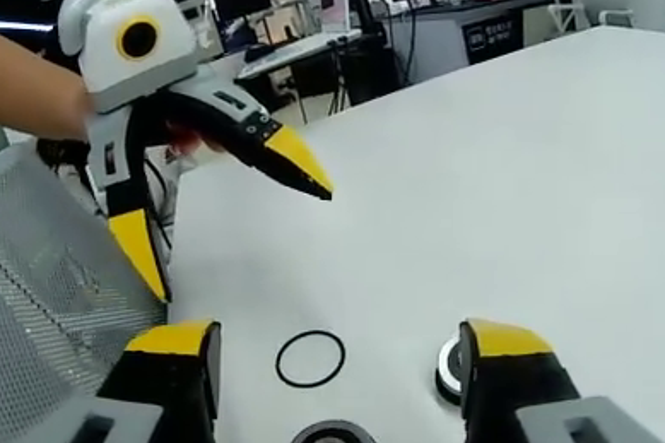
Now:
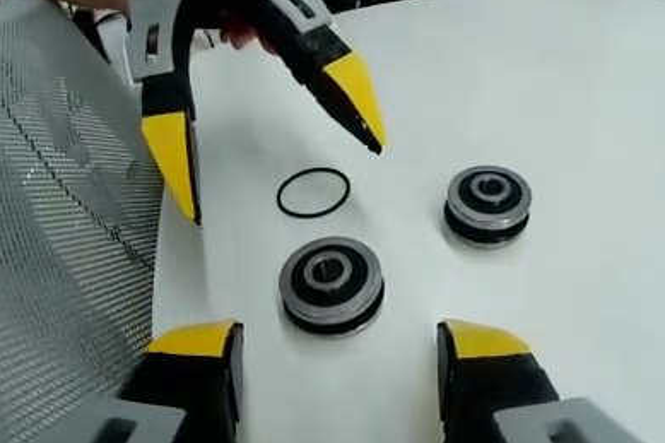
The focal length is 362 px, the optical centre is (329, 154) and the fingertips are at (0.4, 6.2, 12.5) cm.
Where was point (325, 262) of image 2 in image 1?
out of view
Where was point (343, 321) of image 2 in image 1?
out of view
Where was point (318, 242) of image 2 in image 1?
[317, 425]
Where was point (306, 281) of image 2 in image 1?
out of view
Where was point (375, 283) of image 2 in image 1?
out of view
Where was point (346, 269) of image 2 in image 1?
out of view
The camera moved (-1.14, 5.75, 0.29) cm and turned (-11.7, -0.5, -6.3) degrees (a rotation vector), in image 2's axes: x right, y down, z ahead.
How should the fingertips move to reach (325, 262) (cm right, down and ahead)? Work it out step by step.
Match in image 1: out of view, so can't triangulate
Depth by eye ≈ 14.2 cm
Right of the camera ≈ -0.1 cm
Down from the camera ≈ 4.4 cm
Offset = (right, down, depth) − fingertips = (-0.1, 4.4, 14.2) − (0.4, 6.2, 12.5) = (-0.5, -1.8, 1.7) cm
Would closing now pinch that exact spot? no
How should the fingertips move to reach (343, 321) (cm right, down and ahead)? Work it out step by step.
Match in image 1: out of view, so can't triangulate
Depth by eye ≈ 12.4 cm
Right of the camera ≈ 0.5 cm
Down from the camera ≈ 6.2 cm
Offset = (right, down, depth) − fingertips = (0.5, 6.2, 12.4) − (0.4, 6.2, 12.5) = (0.1, 0.0, -0.1) cm
Would closing now pinch that exact spot? yes
